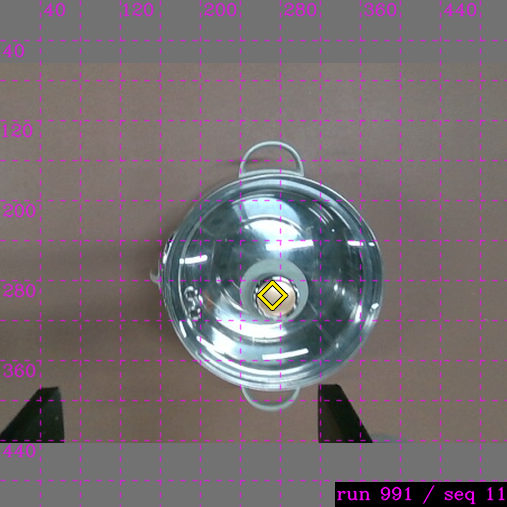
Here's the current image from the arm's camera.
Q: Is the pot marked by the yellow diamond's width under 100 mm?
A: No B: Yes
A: A: No
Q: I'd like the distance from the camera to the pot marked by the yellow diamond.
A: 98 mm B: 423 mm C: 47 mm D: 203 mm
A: B: 423 mm
